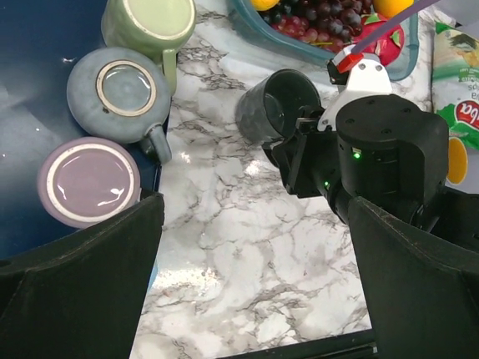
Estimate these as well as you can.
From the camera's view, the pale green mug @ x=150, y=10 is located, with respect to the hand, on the left.
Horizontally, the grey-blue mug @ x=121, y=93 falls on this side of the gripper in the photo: left
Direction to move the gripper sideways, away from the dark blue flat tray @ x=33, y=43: right.
